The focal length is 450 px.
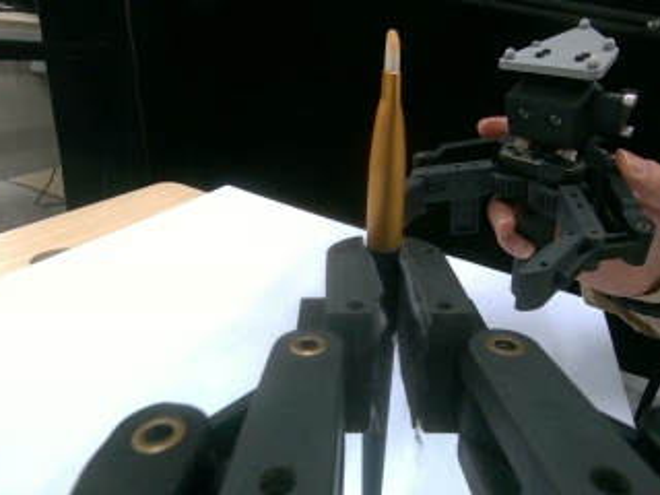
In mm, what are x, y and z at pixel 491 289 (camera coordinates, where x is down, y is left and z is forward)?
(46, -178, 486)

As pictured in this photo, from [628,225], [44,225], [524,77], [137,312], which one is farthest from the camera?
[44,225]

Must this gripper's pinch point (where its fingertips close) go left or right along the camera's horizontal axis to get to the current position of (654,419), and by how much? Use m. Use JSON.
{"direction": "right", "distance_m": 0.029}

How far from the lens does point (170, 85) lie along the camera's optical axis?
1385 mm

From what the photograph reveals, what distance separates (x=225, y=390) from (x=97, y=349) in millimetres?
96

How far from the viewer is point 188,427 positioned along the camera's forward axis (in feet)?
0.185

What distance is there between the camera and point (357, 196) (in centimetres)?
124.5

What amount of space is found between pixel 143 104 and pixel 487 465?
1488 mm

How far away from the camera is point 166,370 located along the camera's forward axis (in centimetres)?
30.6

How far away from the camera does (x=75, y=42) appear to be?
1.178 meters

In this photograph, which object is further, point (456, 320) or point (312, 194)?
point (312, 194)

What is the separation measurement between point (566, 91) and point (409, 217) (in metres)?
0.110

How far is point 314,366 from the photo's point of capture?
0.065m

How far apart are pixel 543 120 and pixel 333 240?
12.40 inches

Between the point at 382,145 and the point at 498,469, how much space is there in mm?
65

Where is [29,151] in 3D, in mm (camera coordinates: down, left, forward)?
(-342, 1067, 1601)

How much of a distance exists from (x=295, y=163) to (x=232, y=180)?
0.248m

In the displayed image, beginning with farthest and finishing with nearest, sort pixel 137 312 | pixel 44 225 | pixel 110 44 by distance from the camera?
pixel 110 44, pixel 44 225, pixel 137 312

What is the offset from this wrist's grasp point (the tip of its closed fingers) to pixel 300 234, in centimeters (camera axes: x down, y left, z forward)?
(-2.3, 4.7, 41.9)

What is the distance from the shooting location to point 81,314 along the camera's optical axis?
0.342 m

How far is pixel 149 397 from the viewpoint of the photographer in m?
0.283

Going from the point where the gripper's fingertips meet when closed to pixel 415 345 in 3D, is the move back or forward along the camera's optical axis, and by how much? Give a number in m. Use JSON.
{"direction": "back", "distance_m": 0.032}

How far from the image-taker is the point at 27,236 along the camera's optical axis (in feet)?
1.526

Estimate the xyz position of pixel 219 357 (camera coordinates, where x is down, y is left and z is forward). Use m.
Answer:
(0.080, 0.080, 0.325)

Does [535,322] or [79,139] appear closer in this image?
[535,322]

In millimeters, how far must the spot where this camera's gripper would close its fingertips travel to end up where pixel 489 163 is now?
192

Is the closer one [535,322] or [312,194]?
[535,322]
